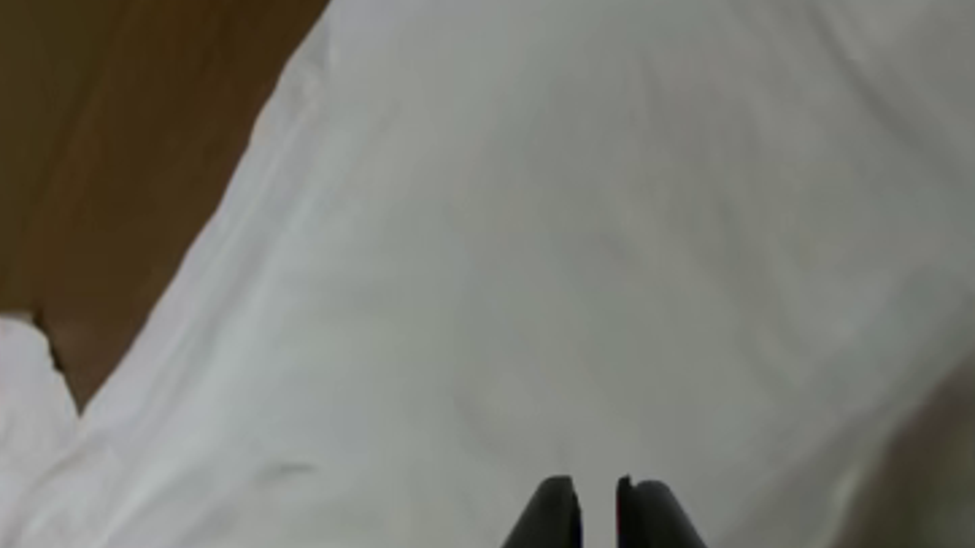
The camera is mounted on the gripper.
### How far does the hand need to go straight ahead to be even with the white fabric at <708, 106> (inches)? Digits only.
3.1

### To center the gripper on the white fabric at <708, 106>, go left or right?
right

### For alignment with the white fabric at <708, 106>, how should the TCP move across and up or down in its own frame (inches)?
right by 0.6 / up by 0.8

